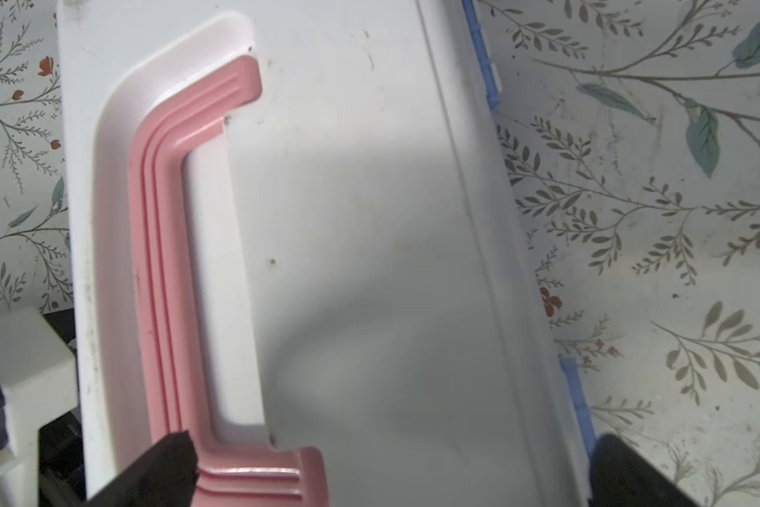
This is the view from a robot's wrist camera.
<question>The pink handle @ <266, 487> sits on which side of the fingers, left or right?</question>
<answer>left</answer>
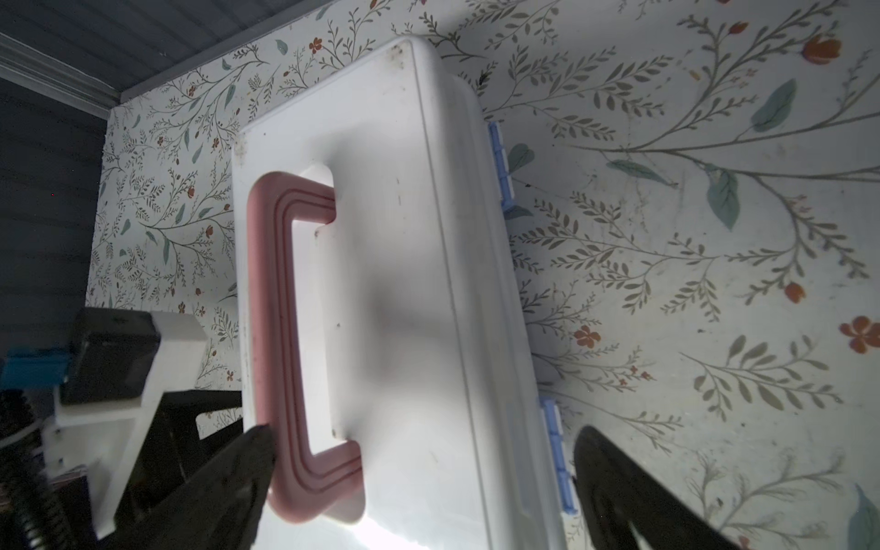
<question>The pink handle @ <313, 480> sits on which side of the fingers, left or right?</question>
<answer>left</answer>
